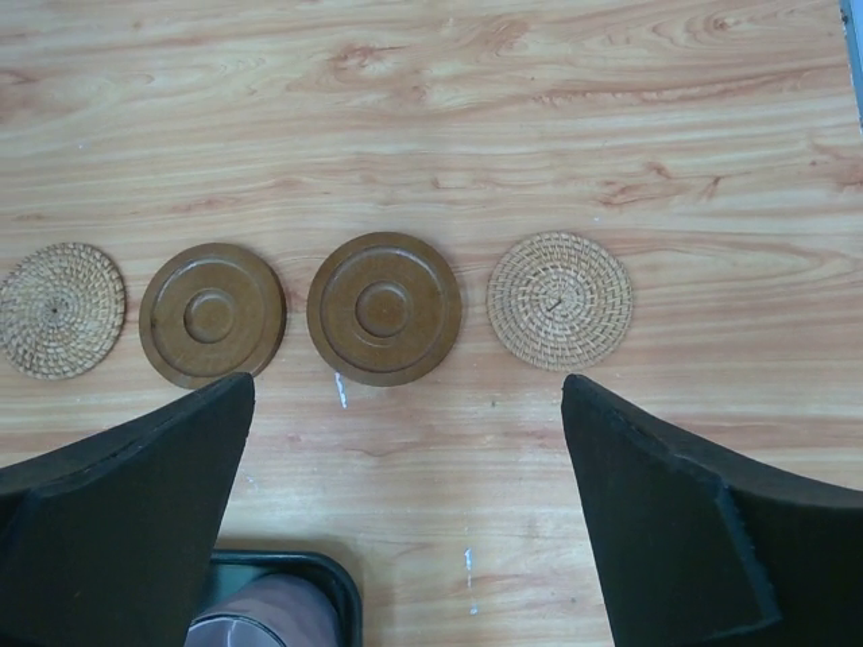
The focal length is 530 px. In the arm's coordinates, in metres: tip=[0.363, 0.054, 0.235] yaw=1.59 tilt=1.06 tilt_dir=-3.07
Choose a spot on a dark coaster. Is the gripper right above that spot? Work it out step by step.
Dark coaster: pixel (384, 297)
Going straight down, the gripper lands at: (448, 408)
Error right in the image ≈ -0.044 m
Error up in the image ≈ 0.077 m
Image right, in the arm's axes = (cos(yaw), sin(yaw)) = (cos(1.59), sin(1.59)) = (-0.019, 1.000)
Image up, in the arm's axes = (-sin(yaw), cos(yaw)) = (-1.000, -0.019)
Move = error right * image right + error up * image up = -0.044 * (-0.019, 1.000) + 0.077 * (-1.000, -0.019) = (-0.076, -0.045) m
New position = tip + move = (0.363, 0.054) + (-0.076, -0.045) = (0.287, 0.009) m
Distance to move = sqrt((-0.076)^2 + (-0.045)^2) = 0.088 m
Lined up (within 0.02 m)? 0.088 >= 0.02, so no
